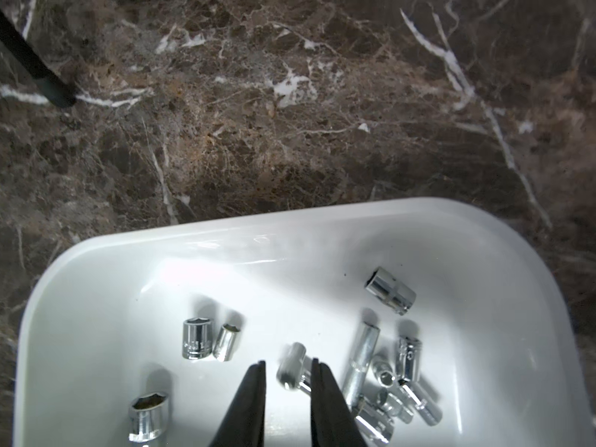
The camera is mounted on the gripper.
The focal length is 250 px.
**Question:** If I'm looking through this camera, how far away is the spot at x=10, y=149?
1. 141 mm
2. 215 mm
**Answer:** 2

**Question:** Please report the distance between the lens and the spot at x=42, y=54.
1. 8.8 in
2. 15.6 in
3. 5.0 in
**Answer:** 1

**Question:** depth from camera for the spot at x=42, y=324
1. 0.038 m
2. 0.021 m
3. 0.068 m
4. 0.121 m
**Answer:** 4

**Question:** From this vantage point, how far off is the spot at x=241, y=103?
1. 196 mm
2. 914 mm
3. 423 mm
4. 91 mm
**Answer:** 1

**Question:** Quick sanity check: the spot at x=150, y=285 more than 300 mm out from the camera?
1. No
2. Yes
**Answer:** 1

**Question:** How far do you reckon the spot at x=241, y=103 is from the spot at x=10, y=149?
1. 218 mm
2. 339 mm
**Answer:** 1

